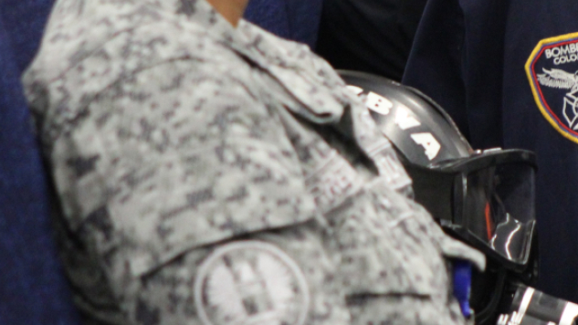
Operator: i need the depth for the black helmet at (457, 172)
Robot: Approximately 1.498 m
